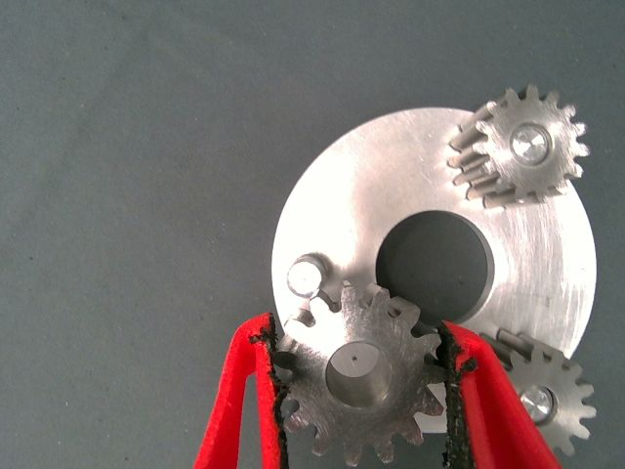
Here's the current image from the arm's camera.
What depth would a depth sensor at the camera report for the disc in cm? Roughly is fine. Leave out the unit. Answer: 16
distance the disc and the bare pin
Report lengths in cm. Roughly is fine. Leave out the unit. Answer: 10
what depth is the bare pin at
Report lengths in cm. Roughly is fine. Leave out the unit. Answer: 13
